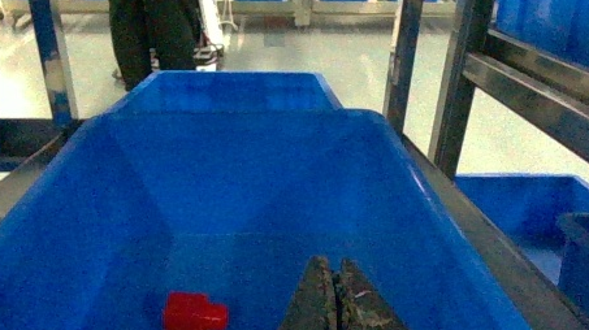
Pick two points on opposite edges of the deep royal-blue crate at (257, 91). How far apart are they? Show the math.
True size ≈ 32.7 cm
Edge pixels: (131, 91), (330, 91)
Size in the image = 330 − 131 = 199 px
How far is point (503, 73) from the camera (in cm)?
82.2
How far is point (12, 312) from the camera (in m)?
0.35
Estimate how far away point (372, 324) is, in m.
0.08
